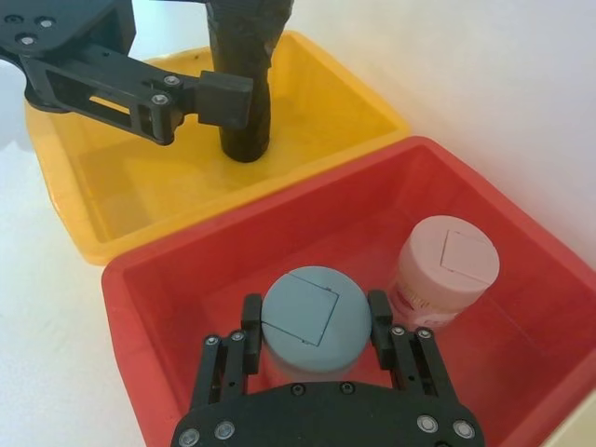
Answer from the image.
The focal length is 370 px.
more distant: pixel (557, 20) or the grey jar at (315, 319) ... pixel (557, 20)
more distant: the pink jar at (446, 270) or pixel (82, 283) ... pixel (82, 283)
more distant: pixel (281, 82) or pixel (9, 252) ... pixel (281, 82)
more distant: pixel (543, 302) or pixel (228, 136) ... pixel (228, 136)
